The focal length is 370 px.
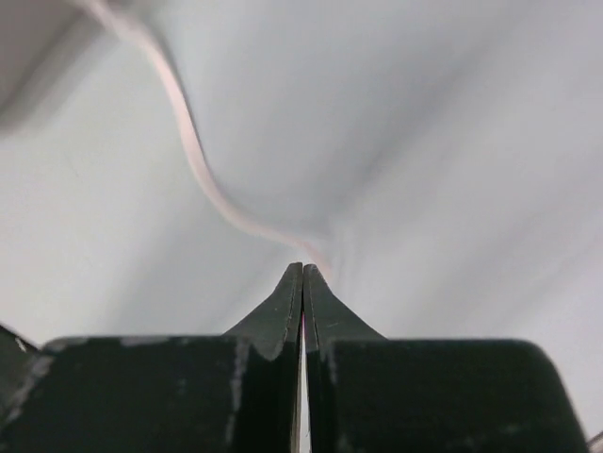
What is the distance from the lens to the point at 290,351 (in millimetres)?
68

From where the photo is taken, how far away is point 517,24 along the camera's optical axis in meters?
0.211

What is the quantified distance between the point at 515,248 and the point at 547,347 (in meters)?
0.086

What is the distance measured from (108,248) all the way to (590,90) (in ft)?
1.062

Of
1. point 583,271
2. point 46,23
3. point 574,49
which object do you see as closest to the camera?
point 46,23

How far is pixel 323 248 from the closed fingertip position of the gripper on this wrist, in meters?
0.102

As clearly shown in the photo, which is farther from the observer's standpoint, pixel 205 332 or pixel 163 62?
pixel 205 332

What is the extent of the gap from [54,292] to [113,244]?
0.061m

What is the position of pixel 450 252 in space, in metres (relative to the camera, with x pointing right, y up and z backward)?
(0.099, -0.016, -0.251)

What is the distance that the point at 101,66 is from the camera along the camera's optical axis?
0.706ft

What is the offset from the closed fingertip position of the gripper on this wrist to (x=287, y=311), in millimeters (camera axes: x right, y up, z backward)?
(-3, -4, 55)

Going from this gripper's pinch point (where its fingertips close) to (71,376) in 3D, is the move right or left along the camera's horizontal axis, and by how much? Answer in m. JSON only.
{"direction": "left", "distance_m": 0.020}

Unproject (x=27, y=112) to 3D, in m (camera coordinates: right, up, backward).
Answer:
(-0.161, 0.067, -0.210)

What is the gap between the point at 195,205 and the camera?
0.243 meters

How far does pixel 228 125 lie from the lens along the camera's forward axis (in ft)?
0.750

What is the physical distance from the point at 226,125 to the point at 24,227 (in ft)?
0.515

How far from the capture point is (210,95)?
22.4cm

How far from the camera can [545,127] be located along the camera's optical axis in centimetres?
22.6

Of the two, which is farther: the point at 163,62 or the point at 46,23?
the point at 163,62

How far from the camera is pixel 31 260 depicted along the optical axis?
0.255 meters

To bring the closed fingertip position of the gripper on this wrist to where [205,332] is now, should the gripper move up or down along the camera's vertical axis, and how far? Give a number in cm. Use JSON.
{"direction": "down", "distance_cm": 6.0}

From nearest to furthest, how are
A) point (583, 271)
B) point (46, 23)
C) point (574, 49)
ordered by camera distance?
point (46, 23)
point (574, 49)
point (583, 271)

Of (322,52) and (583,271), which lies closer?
(322,52)

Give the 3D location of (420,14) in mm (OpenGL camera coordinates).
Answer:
(66, 123, -211)

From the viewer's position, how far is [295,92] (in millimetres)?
223

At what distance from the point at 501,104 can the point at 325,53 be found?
0.112 m

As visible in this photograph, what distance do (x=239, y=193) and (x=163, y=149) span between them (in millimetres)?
55
